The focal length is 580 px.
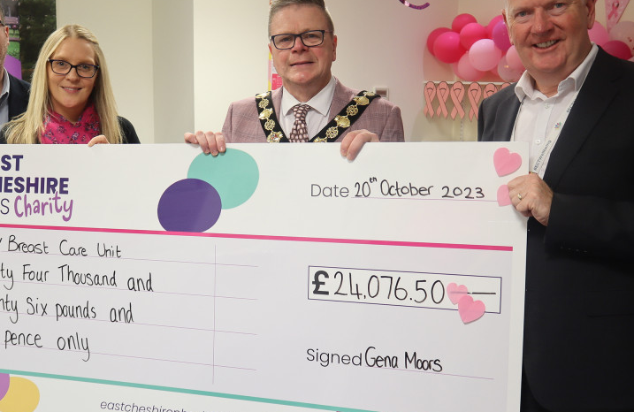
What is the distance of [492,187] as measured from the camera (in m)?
1.26

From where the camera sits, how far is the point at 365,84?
4.71 metres

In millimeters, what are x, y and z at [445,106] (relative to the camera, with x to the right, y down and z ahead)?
(1092, -846, 5022)

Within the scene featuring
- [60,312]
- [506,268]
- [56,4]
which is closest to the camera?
[506,268]

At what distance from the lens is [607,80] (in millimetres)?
1310

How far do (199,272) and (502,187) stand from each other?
733 millimetres

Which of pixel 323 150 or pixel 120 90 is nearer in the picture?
pixel 323 150

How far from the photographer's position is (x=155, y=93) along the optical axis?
487 centimetres

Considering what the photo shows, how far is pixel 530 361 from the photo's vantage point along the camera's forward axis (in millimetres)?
1285

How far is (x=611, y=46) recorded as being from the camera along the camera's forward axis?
3638 mm

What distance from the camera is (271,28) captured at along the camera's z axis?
1706 millimetres

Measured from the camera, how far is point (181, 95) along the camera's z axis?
4.30 m

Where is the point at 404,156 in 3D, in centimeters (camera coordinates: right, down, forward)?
(20, -11, 133)

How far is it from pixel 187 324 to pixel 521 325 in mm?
775

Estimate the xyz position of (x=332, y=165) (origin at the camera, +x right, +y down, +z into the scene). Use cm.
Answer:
(4, -9, 136)

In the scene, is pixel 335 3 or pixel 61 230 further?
pixel 335 3

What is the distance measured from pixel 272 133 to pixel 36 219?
2.25 ft

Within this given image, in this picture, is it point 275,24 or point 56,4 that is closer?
point 275,24

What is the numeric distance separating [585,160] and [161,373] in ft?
3.62

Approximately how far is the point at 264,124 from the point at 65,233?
24.9 inches

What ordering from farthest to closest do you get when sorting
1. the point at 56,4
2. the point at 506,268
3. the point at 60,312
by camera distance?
the point at 56,4
the point at 60,312
the point at 506,268

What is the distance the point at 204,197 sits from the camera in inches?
56.4

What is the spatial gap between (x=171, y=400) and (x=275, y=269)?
0.42 m
